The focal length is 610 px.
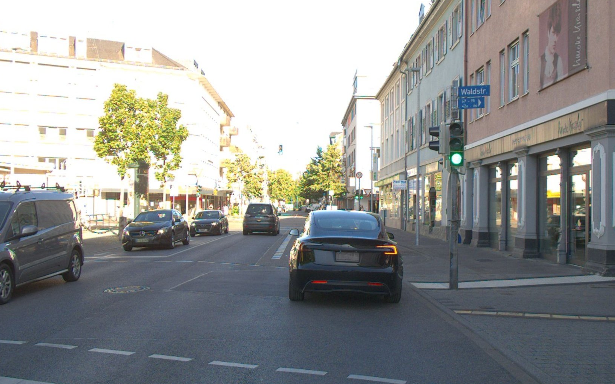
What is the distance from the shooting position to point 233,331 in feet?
24.8

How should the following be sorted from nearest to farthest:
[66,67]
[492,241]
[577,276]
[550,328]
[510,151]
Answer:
[550,328], [577,276], [510,151], [492,241], [66,67]

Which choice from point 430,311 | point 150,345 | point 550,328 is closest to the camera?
point 150,345

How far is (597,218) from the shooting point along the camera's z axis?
1384 centimetres

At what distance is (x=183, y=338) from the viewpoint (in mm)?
7194

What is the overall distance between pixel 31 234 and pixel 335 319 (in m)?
6.16

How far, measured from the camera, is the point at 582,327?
7.73 m

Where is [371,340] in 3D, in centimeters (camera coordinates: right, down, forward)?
(75, 164, 703)

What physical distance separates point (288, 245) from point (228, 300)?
15.1 m

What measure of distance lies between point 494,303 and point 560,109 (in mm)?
7998

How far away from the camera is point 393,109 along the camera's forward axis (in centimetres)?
4890

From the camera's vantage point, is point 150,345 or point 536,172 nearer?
point 150,345

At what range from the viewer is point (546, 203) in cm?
1809

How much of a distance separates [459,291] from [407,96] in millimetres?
30646

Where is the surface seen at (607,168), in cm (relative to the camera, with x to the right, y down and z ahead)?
(675, -51, 1348)

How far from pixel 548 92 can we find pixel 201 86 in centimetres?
6292

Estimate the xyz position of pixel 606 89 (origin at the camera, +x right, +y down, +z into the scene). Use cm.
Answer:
(680, -222, 1363)

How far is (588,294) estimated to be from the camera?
417 inches

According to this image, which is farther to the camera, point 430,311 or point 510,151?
point 510,151

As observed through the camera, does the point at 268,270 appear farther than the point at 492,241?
No

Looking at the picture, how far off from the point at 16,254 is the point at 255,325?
4630 mm

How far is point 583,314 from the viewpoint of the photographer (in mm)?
8677

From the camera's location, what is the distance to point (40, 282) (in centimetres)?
1099
